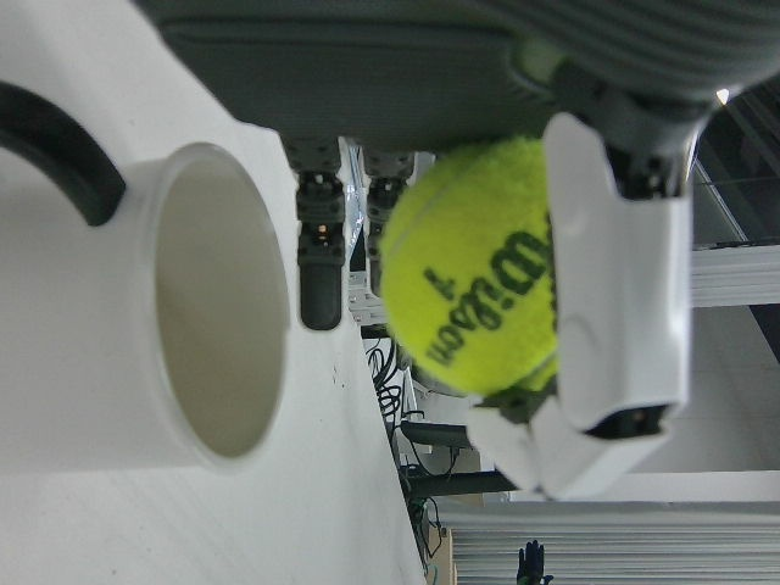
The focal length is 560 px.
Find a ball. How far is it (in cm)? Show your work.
Pixel: (477, 274)
Edge pixels: (457, 150), (473, 393)
Size in the image = sqrt((473 - 457)^2 + (393 - 150)^2) = 244 px
Real size ≈ 5.1 cm
Depth = focal length * real size / size in the image = 560 * 5.1 / 244 = 11.7 cm
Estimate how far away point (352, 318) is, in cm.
70.4
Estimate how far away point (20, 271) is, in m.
0.130
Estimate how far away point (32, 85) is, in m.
0.213
